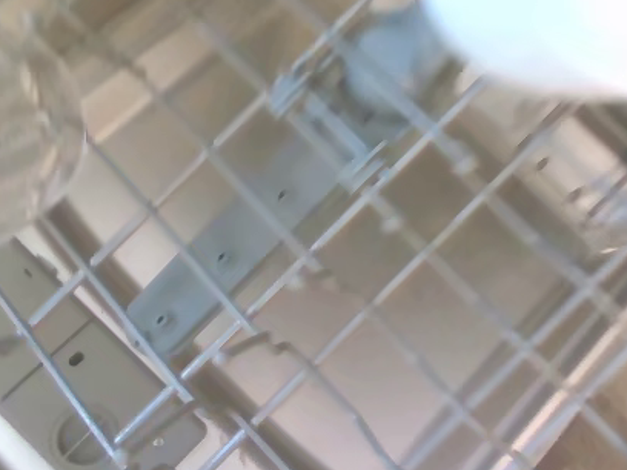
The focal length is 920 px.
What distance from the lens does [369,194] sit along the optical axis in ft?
1.077

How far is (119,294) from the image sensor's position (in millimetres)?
644

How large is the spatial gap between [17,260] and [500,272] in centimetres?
33.3

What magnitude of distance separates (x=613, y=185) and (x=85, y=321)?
377 millimetres

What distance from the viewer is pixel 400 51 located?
1.113 feet

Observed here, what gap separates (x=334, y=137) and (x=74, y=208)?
35.5 centimetres

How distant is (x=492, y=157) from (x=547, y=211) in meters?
0.056

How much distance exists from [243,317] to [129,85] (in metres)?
0.378

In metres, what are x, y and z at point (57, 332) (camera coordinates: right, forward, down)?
(-0.156, 0.582, 0.059)

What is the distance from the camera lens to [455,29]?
28.2cm

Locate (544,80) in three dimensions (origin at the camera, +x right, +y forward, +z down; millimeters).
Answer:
(67, 263, -45)

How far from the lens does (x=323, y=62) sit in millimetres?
351

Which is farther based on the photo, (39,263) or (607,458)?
(607,458)

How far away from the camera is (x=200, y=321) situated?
38.5 cm

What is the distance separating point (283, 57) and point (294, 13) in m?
0.038

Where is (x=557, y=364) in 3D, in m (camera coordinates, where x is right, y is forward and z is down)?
(0.171, 0.641, 0.091)

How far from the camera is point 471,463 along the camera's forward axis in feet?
2.002

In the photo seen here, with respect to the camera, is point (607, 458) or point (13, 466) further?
point (607, 458)

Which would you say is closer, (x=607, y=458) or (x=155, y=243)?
(x=155, y=243)

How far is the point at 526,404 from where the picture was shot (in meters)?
0.623

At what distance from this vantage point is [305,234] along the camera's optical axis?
39.5 cm
